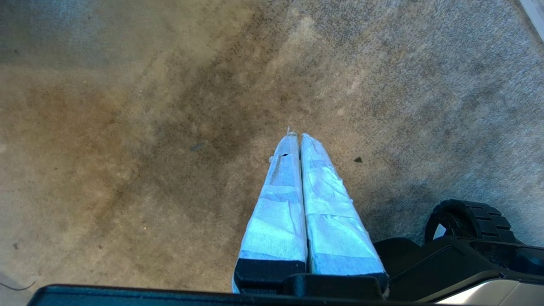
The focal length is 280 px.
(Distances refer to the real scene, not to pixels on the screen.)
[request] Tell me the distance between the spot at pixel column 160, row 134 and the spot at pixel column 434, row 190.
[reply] 516 millimeters.
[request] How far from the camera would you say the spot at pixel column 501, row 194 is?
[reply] 508 millimeters.
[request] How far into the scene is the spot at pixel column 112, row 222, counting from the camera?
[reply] 542 millimeters.
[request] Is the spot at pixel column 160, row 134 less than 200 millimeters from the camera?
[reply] No.
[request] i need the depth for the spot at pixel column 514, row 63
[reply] 448 millimeters.
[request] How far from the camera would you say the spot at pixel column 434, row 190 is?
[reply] 510 millimeters.
